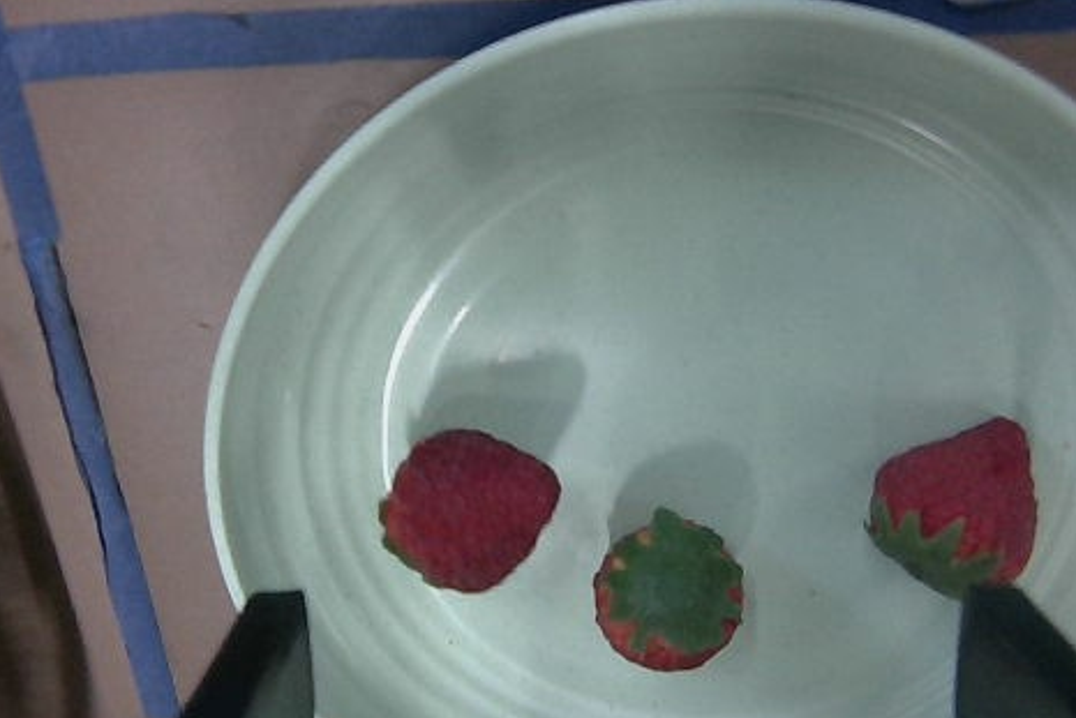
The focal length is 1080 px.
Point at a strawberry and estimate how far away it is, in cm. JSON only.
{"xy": [954, 506], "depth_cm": 19.7}
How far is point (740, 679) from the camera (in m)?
0.25
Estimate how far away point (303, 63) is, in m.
0.20
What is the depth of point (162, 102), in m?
0.21
